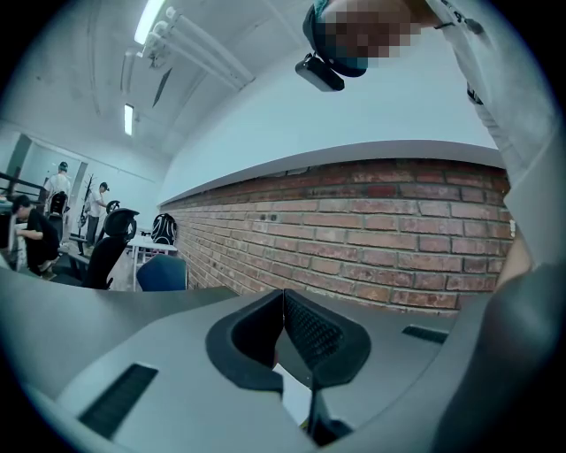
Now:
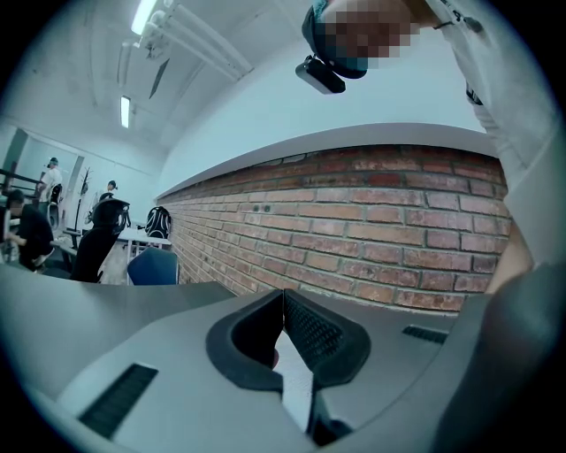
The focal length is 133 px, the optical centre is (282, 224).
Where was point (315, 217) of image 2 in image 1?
[318, 225]
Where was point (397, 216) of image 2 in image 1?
[392, 224]
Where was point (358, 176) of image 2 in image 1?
[357, 188]
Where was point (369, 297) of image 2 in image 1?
[368, 297]
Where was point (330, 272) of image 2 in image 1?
[332, 276]
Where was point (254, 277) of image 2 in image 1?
[262, 281]
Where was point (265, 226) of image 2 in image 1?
[272, 234]
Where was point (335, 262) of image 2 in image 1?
[337, 266]
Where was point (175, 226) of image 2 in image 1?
[181, 232]
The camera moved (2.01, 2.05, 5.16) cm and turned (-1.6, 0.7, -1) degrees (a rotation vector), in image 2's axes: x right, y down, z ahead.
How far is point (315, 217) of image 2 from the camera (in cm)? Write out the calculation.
In image 1: (318, 225)
Lens distortion: small
Without the rotation = (318, 225) rotated by (1.6, -0.7, 1) degrees = (316, 222)
Disparity in y = 222 - 217 = 5 px, too small to triangulate
Depth by eye ≈ 47.6 cm
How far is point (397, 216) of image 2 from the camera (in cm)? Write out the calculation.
In image 1: (392, 224)
Lens distortion: too large to triangulate
Depth by eye ≈ 33.2 cm
